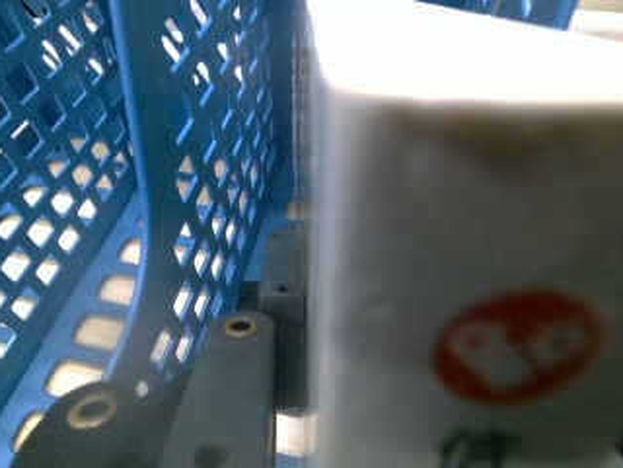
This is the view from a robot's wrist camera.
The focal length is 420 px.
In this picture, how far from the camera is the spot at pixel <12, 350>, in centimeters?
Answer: 18 centimeters.
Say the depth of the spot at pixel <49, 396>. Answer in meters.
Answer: 0.18 meters.
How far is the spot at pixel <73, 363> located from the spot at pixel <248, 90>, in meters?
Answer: 0.15 meters.
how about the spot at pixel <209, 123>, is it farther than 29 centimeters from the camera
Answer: No.
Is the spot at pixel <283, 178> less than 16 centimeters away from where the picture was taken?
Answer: No.
